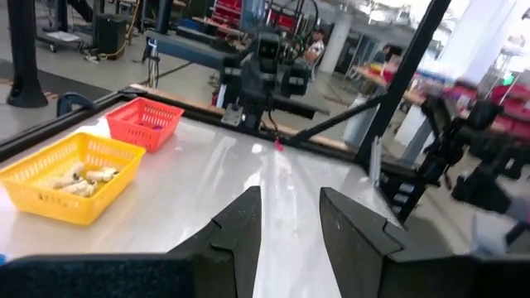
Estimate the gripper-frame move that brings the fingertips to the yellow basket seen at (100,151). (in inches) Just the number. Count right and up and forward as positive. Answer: (-11.4, -3.8, 12.6)
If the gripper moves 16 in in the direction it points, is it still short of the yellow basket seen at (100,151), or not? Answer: no
